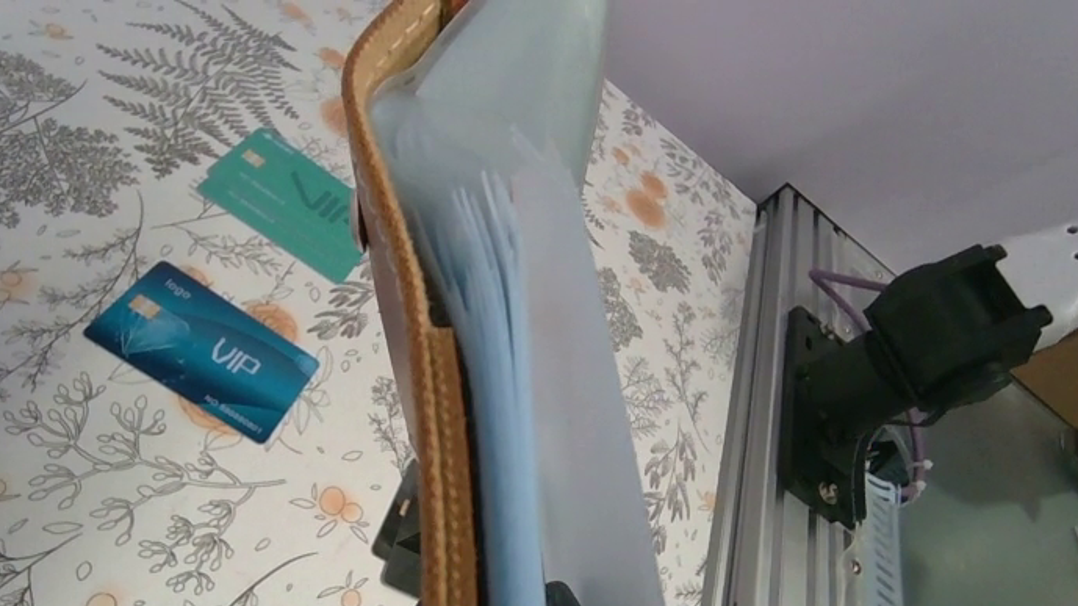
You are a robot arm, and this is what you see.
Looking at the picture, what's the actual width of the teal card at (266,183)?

Approximately 78 millimetres.

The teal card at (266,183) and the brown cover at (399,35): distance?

Approximately 287 millimetres.

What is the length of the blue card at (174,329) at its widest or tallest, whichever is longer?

Approximately 85 millimetres.

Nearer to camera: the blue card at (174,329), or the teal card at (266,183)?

The blue card.

